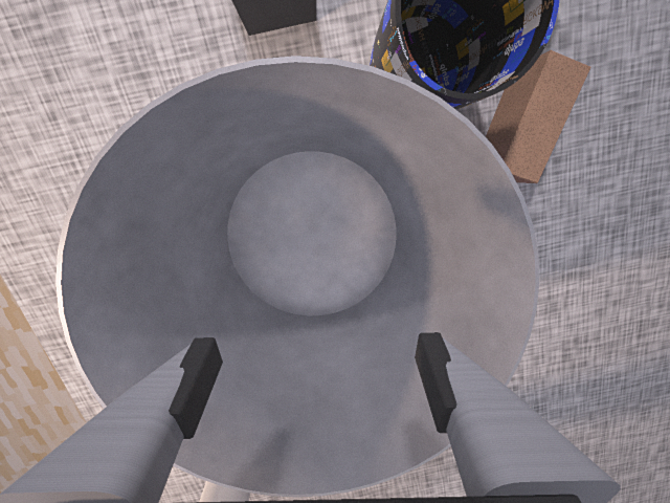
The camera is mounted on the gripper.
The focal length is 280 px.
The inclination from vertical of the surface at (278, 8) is 0°.
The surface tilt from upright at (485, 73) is 2°.
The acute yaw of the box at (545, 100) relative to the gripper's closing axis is 72°.
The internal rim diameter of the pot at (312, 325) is 218 millimeters.
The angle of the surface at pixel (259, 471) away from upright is 2°.
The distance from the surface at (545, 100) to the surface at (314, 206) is 220 millimeters.
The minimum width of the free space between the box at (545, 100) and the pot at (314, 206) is 80 millimeters.
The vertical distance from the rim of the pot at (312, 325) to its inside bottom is 174 millimeters.
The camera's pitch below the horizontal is 74°.
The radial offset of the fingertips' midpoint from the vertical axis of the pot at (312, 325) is 12 millimeters.
